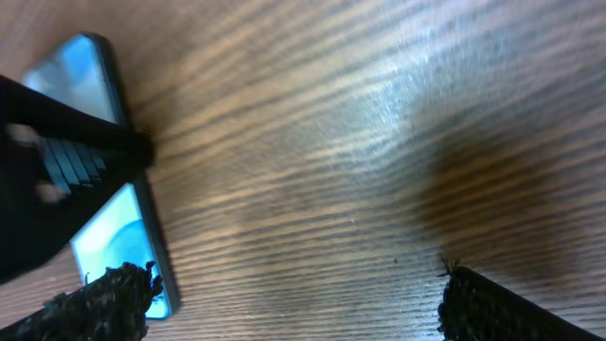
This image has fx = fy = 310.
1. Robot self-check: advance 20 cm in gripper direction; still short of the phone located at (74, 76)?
No.
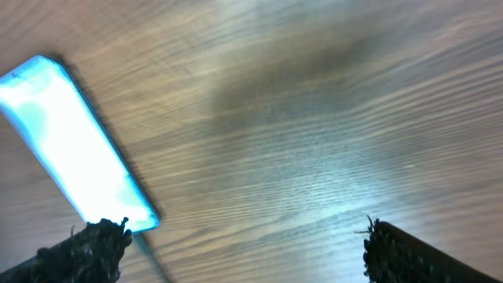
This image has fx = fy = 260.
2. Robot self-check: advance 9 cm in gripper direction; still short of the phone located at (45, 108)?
Yes.
